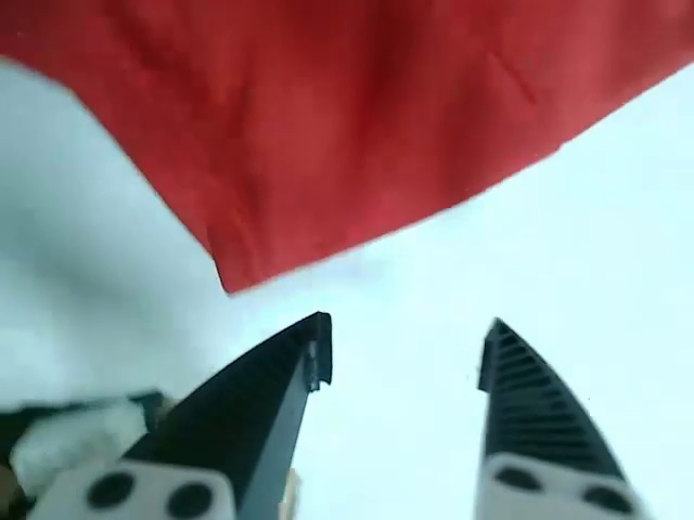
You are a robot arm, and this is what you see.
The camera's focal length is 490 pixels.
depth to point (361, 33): 12.2 cm.
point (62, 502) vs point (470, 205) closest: Point (62, 502).
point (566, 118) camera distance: 12.9 cm.
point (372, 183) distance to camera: 14.2 cm.
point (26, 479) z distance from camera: 19.3 cm.
